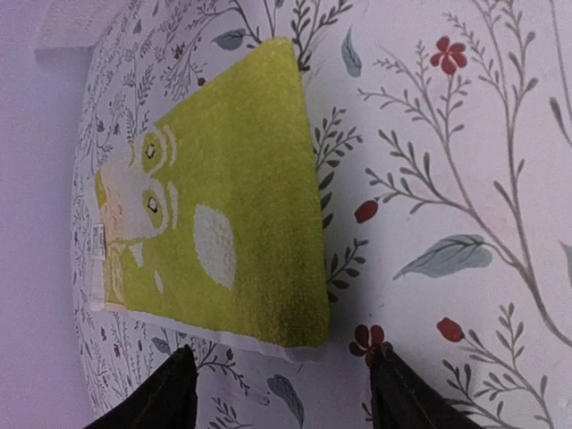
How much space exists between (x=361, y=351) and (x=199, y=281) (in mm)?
80

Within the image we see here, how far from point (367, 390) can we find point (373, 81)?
11.4cm

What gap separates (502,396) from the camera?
2.62 inches

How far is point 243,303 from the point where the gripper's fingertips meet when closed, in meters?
0.034

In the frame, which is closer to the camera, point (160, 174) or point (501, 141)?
point (501, 141)

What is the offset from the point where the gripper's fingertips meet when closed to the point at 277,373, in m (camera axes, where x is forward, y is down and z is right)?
(0.029, 0.021, -0.003)

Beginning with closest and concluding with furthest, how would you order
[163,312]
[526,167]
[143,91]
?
[526,167] < [163,312] < [143,91]

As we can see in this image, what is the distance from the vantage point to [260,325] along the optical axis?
0.110 meters

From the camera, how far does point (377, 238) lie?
0.327 ft

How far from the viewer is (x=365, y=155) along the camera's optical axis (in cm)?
10.4

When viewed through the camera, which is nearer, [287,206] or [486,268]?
[486,268]

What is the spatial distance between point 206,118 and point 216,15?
0.284 feet

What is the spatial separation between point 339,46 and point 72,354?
0.511 metres

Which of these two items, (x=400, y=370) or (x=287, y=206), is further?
(x=287, y=206)

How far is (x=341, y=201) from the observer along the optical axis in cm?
10.9

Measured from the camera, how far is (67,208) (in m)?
0.380

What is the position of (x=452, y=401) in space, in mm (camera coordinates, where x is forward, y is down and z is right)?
(77, 63, 56)

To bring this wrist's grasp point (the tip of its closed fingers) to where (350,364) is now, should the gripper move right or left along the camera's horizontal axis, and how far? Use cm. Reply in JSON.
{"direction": "right", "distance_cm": 2.5}

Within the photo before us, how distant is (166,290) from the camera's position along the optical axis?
0.156 metres

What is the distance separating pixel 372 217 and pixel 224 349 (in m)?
0.102

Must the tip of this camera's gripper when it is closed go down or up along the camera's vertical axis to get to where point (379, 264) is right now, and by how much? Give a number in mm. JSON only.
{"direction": "up", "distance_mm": 34}

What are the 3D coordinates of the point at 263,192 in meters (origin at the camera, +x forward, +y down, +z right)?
(0.115, -0.007, -0.008)

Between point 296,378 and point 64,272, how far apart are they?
0.416m

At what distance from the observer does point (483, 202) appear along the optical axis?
0.256 feet

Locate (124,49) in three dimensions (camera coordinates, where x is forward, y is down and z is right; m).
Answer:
(0.276, -0.179, -0.177)

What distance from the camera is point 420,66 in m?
0.091

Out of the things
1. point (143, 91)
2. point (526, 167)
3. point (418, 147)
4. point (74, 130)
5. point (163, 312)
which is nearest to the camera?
point (526, 167)
